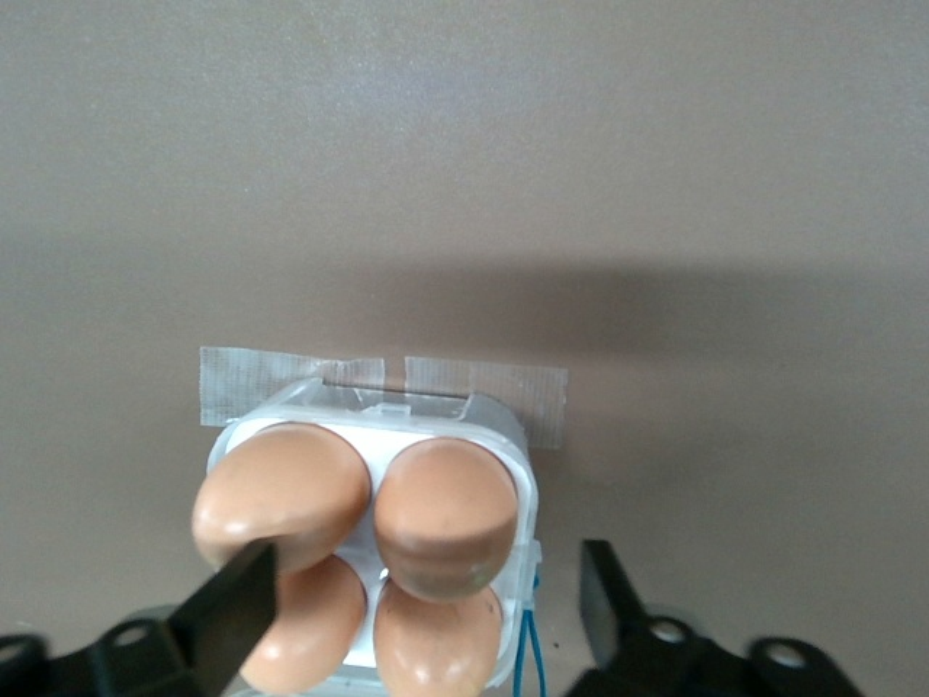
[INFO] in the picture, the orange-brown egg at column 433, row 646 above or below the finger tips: below
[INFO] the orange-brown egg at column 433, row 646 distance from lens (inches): 6.4
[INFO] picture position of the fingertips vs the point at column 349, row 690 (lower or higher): higher
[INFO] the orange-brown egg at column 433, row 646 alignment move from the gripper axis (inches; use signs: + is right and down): 0.0, 1.0
